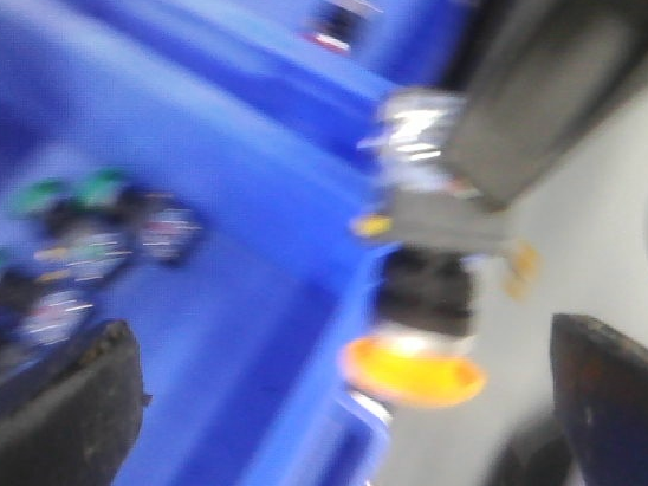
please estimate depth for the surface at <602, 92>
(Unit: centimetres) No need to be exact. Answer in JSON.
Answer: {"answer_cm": 13}
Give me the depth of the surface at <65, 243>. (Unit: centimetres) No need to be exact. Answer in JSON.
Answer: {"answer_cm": 38}
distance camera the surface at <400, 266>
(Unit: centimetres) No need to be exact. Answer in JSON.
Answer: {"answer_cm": 15}
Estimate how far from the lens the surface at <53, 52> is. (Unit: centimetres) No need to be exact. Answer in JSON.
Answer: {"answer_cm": 30}
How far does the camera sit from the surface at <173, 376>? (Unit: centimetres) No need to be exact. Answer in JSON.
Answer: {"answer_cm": 38}
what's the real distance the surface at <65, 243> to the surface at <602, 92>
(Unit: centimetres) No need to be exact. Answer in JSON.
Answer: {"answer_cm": 34}
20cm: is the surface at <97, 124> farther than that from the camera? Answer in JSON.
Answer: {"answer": true}
